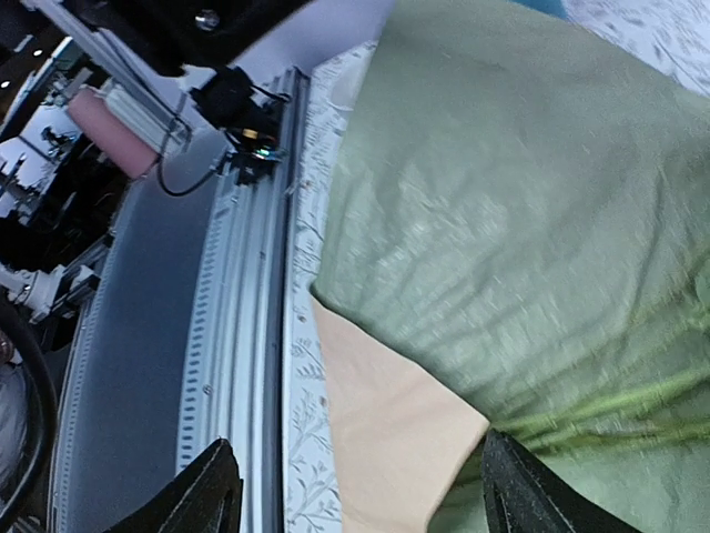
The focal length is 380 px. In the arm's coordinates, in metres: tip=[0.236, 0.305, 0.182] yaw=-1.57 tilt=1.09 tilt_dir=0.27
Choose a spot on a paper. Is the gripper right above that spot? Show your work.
Paper: pixel (405, 435)
Spot straight below the gripper: (454, 465)
Gap right in the picture ≈ -0.038 m
Gap up in the picture ≈ 0.024 m
Picture right, in the arm's axes = (cos(yaw), sin(yaw)) = (cos(-1.57), sin(-1.57)) = (0.001, -1.000)
Picture up, in the arm's axes = (-sin(yaw), cos(yaw)) = (1.000, 0.001)
Move = gap right × picture right + gap up × picture up = -0.038 × (0.001, -1.000) + 0.024 × (1.000, 0.001) = (0.024, 0.038) m
Target = tip + move = (0.236, 0.305) + (0.024, 0.038) = (0.260, 0.343) m
Length of the move = √(0.024² + 0.038²) = 0.045 m
Lined up (within 0.02 m)? 0.045 ≥ 0.02, so no
